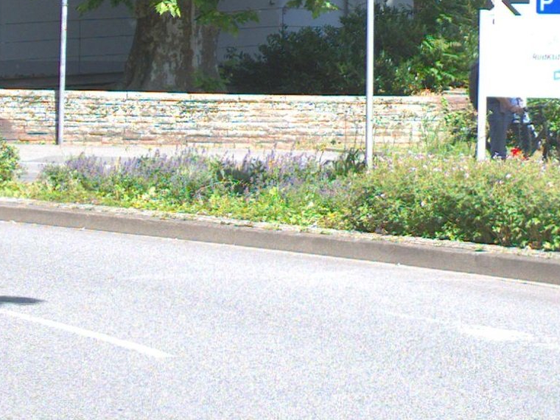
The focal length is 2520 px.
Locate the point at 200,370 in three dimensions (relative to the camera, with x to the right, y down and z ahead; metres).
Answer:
(-0.40, 0.80, 12.81)

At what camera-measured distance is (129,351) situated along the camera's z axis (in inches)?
533

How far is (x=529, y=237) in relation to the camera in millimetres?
18980

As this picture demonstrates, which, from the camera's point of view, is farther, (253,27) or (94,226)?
(253,27)

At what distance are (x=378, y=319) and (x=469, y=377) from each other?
9.12 ft

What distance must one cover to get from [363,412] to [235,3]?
1223 inches

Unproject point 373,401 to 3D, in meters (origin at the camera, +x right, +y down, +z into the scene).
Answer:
(0.43, 0.86, 11.55)

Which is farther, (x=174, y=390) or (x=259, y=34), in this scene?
(x=259, y=34)

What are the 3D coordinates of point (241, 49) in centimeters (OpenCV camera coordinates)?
(-74, -305, 4823)

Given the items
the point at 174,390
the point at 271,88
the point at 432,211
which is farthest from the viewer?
the point at 271,88

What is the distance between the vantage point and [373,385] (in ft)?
40.0

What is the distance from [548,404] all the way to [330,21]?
122 ft

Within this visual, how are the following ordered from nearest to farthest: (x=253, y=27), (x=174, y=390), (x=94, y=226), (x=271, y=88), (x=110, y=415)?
(x=110, y=415), (x=174, y=390), (x=94, y=226), (x=253, y=27), (x=271, y=88)

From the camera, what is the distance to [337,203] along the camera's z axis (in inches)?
868

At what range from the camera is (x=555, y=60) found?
84.3ft

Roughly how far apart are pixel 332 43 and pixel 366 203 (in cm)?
2252

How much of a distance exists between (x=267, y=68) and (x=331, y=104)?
26.3ft

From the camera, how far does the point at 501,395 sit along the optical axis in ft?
38.5

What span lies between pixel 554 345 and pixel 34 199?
398 inches

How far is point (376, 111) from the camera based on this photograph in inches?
1467

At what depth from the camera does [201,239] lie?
69.8 feet

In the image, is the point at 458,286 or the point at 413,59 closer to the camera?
the point at 458,286

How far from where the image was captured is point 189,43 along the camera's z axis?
43.4 meters
